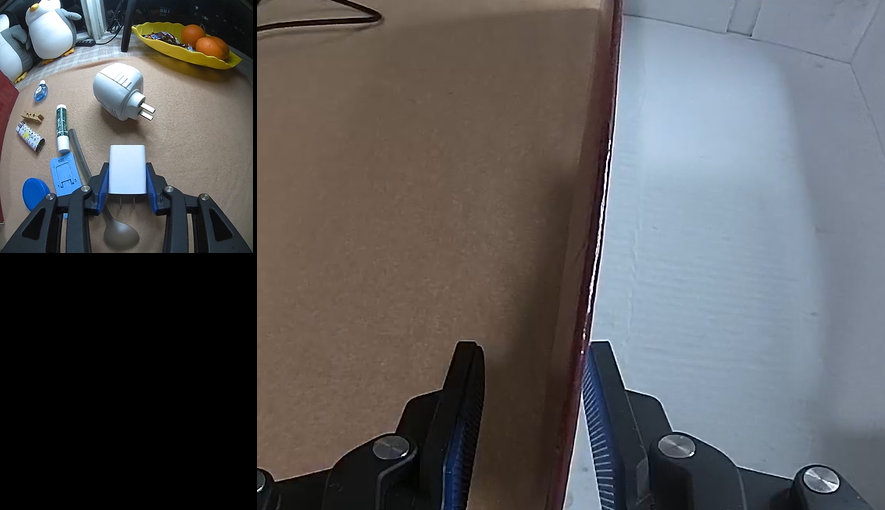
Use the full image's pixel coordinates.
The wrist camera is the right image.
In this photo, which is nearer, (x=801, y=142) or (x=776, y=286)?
(x=776, y=286)

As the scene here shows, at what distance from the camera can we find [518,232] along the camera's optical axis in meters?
0.21

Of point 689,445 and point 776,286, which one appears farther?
point 776,286

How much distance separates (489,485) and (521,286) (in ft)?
0.27

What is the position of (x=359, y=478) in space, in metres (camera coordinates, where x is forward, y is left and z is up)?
(0.070, 0.035, -0.039)

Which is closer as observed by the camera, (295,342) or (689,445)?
(689,445)

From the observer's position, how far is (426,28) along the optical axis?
0.27m

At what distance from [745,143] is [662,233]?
79mm

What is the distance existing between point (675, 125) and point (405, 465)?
8.48 inches

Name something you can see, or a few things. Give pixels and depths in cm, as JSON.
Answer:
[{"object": "box", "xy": [817, 198], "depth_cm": 23.0}]

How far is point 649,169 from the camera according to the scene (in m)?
0.23

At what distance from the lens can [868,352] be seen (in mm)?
192

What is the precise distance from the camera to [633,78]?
0.842ft

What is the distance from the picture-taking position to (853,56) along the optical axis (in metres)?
0.28

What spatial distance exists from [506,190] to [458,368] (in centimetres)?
12.9

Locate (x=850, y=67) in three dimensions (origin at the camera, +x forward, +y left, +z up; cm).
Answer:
(28.9, -20.6, 13.2)

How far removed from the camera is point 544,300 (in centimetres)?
19.5

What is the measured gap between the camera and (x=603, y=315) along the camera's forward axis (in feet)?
0.63
